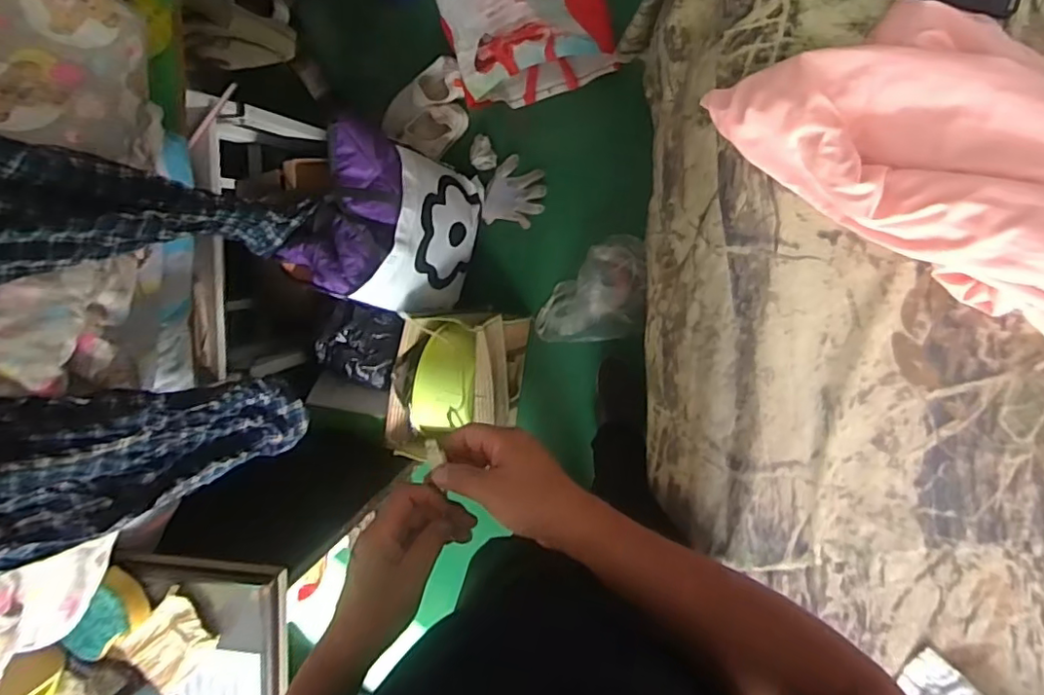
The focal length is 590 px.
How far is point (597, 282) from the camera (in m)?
1.36
